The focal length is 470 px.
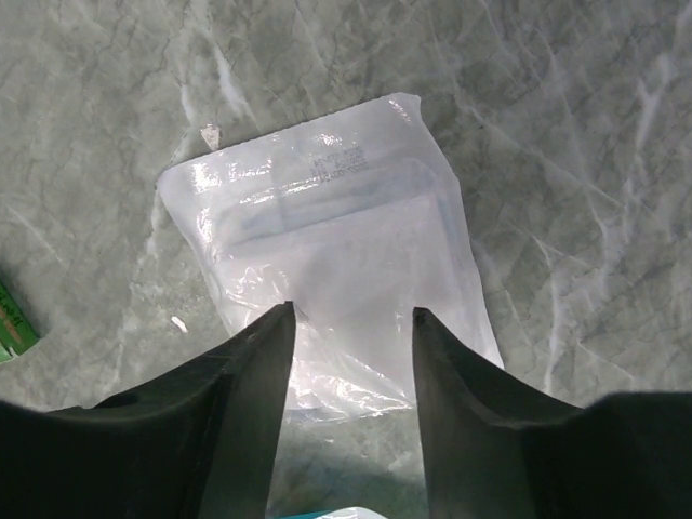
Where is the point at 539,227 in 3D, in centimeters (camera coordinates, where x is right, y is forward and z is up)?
(6.5, 15.5, 1.1)

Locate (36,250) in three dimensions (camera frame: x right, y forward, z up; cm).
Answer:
(-11.8, 18.3, 0.3)

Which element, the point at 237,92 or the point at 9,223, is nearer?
the point at 237,92

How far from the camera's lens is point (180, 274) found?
0.178 meters

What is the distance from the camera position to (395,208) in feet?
0.521

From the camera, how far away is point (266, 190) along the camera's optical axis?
0.529 ft

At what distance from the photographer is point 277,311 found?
5.38 inches

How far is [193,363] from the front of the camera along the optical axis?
97 mm

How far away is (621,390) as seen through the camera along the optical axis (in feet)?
0.566

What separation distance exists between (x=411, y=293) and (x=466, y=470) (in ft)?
0.342

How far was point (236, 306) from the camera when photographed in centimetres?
18.0

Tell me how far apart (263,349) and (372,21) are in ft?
0.331

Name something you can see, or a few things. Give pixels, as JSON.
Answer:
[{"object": "clear pouch", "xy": [334, 205]}, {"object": "clear packet", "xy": [334, 249]}]

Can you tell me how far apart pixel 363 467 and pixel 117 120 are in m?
0.165

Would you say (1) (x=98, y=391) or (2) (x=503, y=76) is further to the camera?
(1) (x=98, y=391)

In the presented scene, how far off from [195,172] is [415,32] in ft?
0.279

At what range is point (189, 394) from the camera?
7.8 centimetres

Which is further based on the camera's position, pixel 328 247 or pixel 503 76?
pixel 328 247
